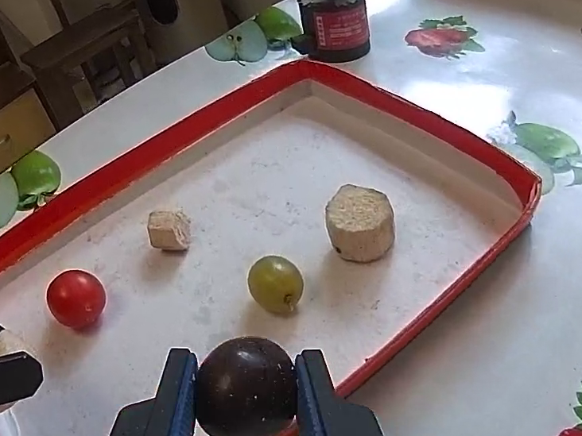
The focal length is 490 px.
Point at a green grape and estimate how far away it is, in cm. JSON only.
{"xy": [275, 284], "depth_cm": 22.4}
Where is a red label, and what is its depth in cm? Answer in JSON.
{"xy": [341, 29], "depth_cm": 37.0}
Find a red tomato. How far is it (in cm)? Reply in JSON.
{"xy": [76, 295], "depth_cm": 24.2}
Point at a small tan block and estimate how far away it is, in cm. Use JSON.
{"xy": [169, 226], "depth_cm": 26.6}
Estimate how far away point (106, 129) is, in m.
0.37
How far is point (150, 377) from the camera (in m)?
0.23
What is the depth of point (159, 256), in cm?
28.0
